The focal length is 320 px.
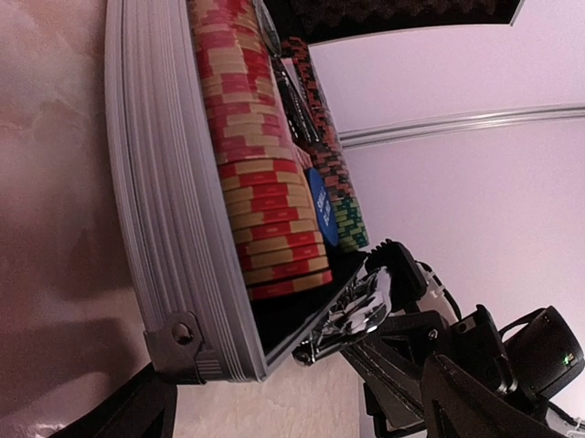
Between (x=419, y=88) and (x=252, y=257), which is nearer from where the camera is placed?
(x=252, y=257)

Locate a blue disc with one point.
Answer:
(320,204)

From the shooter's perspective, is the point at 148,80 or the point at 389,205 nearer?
the point at 148,80

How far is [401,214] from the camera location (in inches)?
25.96

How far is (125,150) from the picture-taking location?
0.070 metres

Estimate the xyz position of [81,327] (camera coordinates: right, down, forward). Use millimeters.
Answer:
(-64, 33, 80)

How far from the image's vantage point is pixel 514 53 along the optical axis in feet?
1.410

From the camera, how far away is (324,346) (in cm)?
11.8

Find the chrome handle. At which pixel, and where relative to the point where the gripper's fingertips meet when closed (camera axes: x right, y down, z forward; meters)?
(351, 315), offset (0.021, -0.014, 0.026)

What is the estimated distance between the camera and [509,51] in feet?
1.401

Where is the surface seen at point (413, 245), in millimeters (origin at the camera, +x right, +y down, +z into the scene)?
(248, 52, 635)

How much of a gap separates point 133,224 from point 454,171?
703 mm

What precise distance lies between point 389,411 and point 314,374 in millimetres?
149

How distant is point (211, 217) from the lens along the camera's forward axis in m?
0.068

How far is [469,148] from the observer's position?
0.644 m

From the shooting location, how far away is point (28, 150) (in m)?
0.069

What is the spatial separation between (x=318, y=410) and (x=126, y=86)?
12.74 inches

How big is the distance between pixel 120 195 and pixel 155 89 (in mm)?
27

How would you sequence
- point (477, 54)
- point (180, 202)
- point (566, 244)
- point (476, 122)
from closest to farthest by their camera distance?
point (180, 202) < point (477, 54) < point (566, 244) < point (476, 122)
